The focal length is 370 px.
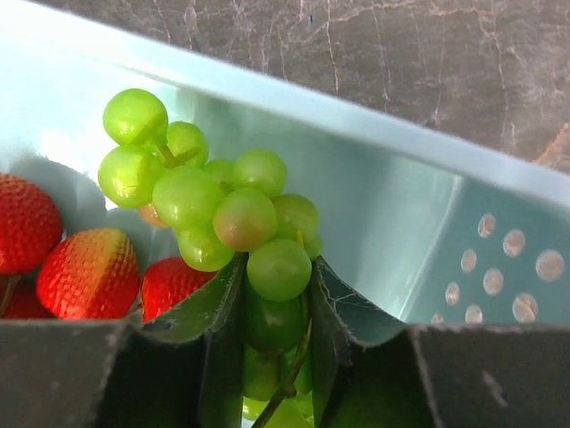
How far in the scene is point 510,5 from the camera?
0.132 m

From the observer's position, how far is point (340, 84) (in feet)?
0.459

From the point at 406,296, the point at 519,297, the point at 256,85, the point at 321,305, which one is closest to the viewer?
the point at 256,85

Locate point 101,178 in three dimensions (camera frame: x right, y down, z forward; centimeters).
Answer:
(-5.4, -1.0, 10.6)

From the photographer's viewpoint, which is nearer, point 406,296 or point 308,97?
point 308,97

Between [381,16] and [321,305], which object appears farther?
[381,16]

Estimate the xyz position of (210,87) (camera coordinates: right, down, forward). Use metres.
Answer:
(-0.013, -0.022, 0.062)

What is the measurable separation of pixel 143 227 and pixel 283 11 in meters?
0.102

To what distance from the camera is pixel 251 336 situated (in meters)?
0.111

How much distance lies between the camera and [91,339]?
33mm

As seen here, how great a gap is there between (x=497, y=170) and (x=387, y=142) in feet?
0.068

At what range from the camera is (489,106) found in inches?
5.61

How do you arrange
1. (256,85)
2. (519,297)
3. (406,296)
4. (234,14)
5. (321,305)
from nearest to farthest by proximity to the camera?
(256,85), (321,305), (519,297), (234,14), (406,296)

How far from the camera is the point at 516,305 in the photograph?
112mm

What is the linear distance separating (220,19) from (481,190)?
0.117 meters

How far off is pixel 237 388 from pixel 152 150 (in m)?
0.073

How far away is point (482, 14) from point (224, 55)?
9.6 centimetres

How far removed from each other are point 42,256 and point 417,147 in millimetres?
135

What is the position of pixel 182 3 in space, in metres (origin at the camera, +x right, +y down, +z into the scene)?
(-0.037, -0.077, 0.132)

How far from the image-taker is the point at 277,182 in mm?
119

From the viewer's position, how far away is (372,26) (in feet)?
0.440

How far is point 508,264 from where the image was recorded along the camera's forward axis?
0.119 m
